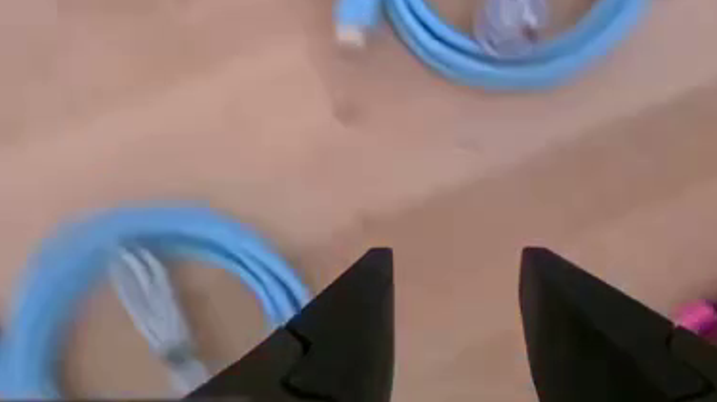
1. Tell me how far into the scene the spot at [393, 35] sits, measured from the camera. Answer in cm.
30 cm.
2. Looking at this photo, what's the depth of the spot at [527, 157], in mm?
302 mm.
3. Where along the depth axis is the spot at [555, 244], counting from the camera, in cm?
30 cm.
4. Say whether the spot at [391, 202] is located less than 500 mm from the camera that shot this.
Yes.
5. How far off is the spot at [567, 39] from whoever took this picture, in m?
0.28 m.
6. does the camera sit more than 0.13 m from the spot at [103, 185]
Yes.
